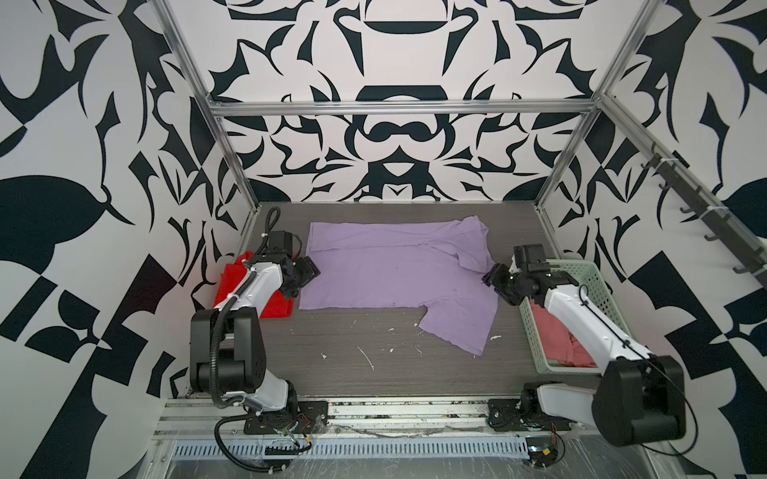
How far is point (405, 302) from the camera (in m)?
0.95
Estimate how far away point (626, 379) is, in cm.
40.9
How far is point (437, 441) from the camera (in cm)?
72.4
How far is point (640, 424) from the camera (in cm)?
41.6
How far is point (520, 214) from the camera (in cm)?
122.1
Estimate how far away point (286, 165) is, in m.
1.14
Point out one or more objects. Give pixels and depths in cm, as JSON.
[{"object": "white slotted cable duct", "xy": [476, 445], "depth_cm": 71.7}]
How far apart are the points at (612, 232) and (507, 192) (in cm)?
42.9
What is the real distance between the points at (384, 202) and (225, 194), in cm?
59.8
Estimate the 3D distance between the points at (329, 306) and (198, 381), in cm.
51.9
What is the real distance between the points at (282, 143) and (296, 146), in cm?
5.2
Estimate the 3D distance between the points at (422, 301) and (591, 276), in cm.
54.5
